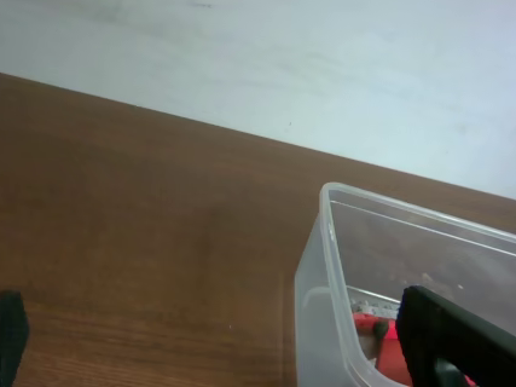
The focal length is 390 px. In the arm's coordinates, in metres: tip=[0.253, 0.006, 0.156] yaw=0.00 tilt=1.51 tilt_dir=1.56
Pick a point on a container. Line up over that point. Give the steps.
Container: pixel (387, 246)
Spot straight below the gripper: below the image
Gap right in the image: about 0.185 m
Gap up in the image: about 0.200 m
Image right, in the arm's axes = (cos(yaw), sin(yaw)) = (cos(0.00), sin(0.00)) = (1.000, 0.000)
Image up, in the arm's axes = (-sin(yaw), cos(yaw)) = (0.000, 1.000)
Move = gap right * image right + gap up * image up = 0.185 * (1.000, 0.000) + 0.200 * (0.000, 1.000) = (0.185, 0.200) m
Goal = tip + move = (0.253, 0.006) + (0.185, 0.200) = (0.438, 0.206) m
Length of the move = sqrt(0.185^2 + 0.200^2) = 0.272 m
Lined up already (within 0.02 m)? 0.272 >= 0.02, so no
